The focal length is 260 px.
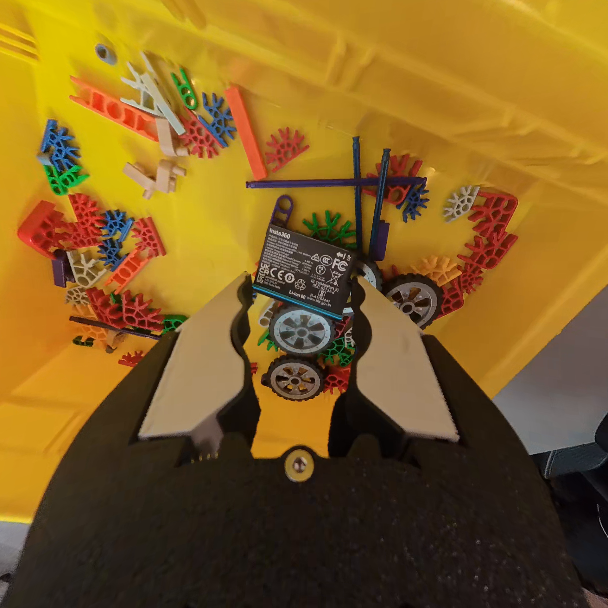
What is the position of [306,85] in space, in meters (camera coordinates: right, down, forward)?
(0.001, -0.076, 0.089)

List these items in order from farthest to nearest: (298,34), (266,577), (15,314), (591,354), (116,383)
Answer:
(591,354) > (116,383) > (15,314) > (298,34) > (266,577)

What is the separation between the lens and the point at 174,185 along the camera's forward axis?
13.6cm

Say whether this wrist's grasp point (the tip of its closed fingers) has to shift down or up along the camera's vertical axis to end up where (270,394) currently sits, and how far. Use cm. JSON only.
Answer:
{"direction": "down", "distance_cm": 8.8}

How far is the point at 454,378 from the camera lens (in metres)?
0.076

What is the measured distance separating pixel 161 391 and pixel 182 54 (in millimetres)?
126

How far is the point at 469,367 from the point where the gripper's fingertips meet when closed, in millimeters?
120

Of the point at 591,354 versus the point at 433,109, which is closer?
the point at 433,109

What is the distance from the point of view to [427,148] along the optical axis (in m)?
0.110

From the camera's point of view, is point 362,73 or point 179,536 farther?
point 362,73

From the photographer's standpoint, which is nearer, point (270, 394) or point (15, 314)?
point (15, 314)

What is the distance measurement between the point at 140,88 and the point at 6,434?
18.9 cm

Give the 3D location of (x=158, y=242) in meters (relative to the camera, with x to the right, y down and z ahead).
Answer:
(-0.086, -0.036, 0.150)

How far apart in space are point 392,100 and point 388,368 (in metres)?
0.083

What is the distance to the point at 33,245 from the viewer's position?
0.132 metres

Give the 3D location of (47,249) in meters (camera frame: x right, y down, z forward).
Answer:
(-0.141, -0.030, 0.140)

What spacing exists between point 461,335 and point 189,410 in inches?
6.87

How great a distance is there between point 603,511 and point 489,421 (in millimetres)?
1505

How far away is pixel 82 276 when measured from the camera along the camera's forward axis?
0.529 feet

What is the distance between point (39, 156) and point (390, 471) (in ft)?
0.643

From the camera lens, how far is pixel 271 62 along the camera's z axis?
0.080 meters

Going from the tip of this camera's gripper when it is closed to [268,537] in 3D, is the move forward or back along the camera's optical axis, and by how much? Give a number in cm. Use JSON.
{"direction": "back", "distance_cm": 11.0}

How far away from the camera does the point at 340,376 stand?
0.197 metres

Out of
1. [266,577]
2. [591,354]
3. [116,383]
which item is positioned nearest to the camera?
[266,577]

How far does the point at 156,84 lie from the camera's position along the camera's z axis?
0.112 meters

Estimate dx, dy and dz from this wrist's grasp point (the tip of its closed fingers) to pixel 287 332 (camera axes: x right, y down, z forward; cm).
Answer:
(-1.1, 3.3, 1.8)

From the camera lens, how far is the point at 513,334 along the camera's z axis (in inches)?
5.58
